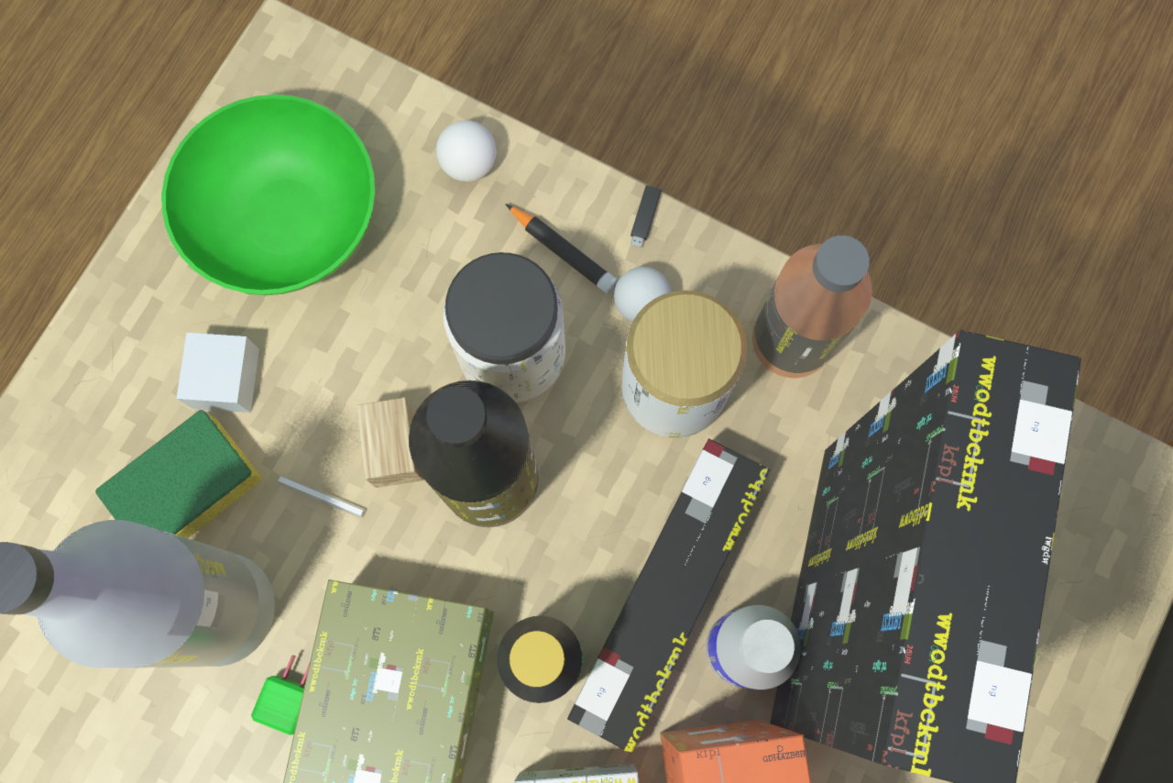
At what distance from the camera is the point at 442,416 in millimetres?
600

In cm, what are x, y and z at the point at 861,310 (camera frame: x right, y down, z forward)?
(16.6, -4.9, 70.9)

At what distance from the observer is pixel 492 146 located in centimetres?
83.2

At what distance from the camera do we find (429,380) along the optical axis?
0.824 meters

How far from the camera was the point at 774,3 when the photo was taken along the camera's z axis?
1.863 metres

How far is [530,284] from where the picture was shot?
72.0 cm

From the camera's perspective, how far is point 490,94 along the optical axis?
1827 mm

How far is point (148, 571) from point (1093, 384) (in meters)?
1.492

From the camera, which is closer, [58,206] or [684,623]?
[684,623]

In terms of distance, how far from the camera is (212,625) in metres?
0.666

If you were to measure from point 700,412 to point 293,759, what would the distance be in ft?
1.062

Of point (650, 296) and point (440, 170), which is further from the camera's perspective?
point (440, 170)

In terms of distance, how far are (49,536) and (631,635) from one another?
15.85 inches

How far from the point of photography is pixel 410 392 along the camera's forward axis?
2.698ft

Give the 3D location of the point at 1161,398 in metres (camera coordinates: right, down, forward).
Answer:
(0.843, 0.010, 1.719)

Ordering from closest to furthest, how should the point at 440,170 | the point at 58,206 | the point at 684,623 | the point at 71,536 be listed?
the point at 71,536
the point at 684,623
the point at 440,170
the point at 58,206

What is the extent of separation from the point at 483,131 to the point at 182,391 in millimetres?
273
